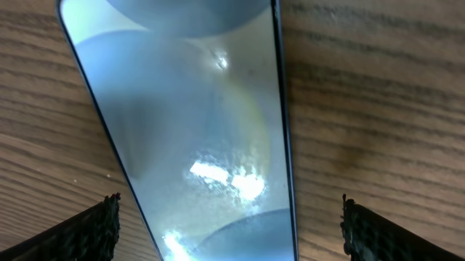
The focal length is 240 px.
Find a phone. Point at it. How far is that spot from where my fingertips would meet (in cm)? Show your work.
Where the fingertips would meet: pixel (230, 214), depth ≈ 9.5 cm
Phone: pixel (179, 58), depth ≈ 8.5 cm
Forward = object depth - fingertip depth = 8.5 - 9.5 = -1.0 cm
Right of the fingertips ≈ -1.8 cm
Down from the fingertips ≈ -6.0 cm
Distance = √(forward² + right² + down²) = √((-1.0)² + (-1.8)² + (-6.0)²) = 6.3 cm
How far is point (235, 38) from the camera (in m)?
0.080
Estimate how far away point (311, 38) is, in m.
0.086
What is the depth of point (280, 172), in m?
0.102
